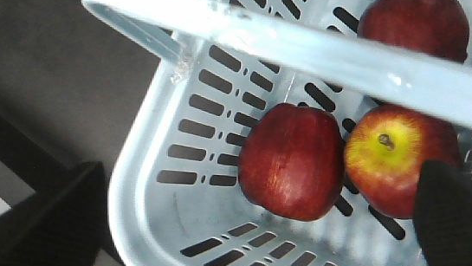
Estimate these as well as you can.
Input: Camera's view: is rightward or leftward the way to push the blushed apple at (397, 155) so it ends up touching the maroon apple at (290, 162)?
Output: leftward
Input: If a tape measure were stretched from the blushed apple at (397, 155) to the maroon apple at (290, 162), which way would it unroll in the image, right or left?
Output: left
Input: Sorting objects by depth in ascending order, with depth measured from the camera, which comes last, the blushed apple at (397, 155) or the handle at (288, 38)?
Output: the blushed apple
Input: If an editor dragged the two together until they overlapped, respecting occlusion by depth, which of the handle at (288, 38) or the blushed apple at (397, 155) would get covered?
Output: the blushed apple
